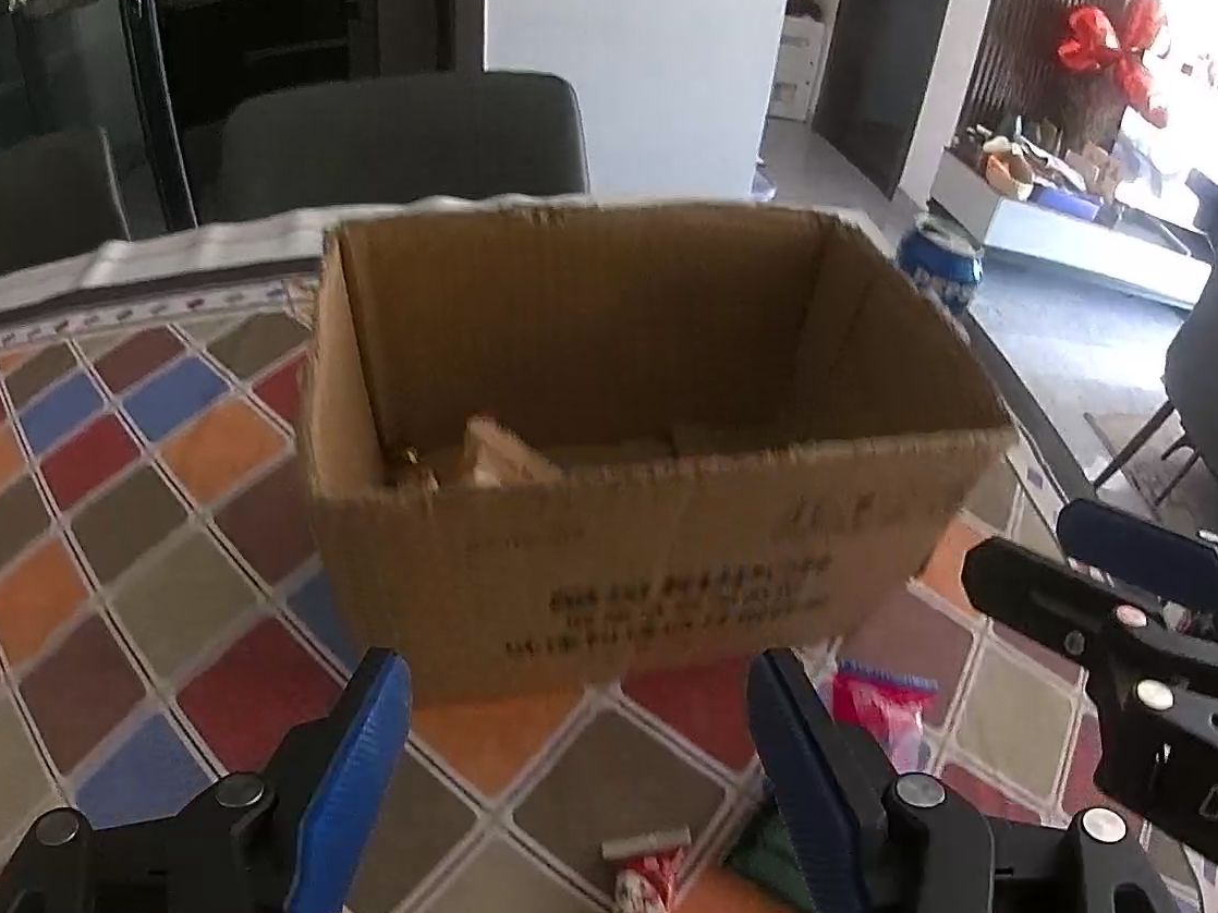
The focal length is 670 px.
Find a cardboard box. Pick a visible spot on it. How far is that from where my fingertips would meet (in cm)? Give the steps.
Where the fingertips would meet: pixel (576, 664), depth ≈ 13.1 cm
Cardboard box: pixel (764, 336), depth ≈ 32.9 cm
Forward = object depth − fingertip depth = 32.9 − 13.1 = 19.8 cm
Right of the fingertips ≈ 9.6 cm
Down from the fingertips ≈ -11.4 cm
Straight-line distance = √(forward² + right² + down²) = √(19.8² + 9.6² + (-11.4)²) = 24.8 cm
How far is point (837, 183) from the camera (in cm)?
253.1
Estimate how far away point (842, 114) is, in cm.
289.3
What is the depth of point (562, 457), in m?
0.361
